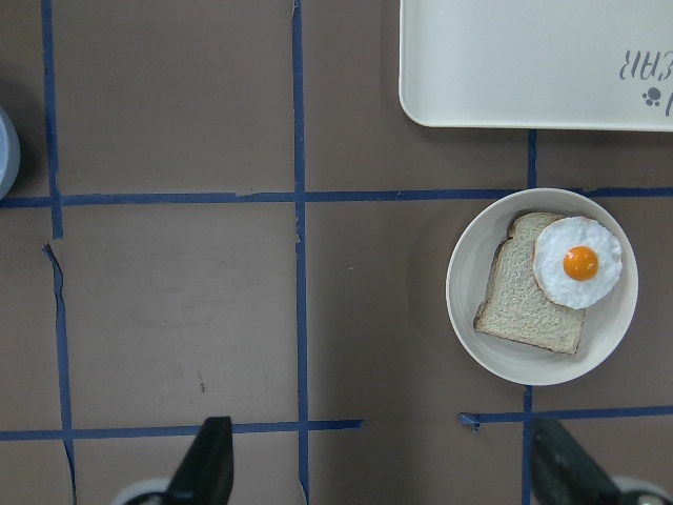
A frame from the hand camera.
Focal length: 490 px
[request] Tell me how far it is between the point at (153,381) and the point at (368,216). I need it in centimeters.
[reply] 27.5 centimetres
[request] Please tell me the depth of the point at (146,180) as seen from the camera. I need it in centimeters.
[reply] 47.9 centimetres
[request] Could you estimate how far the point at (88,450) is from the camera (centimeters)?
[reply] 49.4 centimetres
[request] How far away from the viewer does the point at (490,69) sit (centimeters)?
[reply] 49.0 centimetres
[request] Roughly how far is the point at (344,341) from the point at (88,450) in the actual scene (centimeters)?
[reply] 28.2 centimetres
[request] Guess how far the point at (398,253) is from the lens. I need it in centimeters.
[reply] 49.9 centimetres
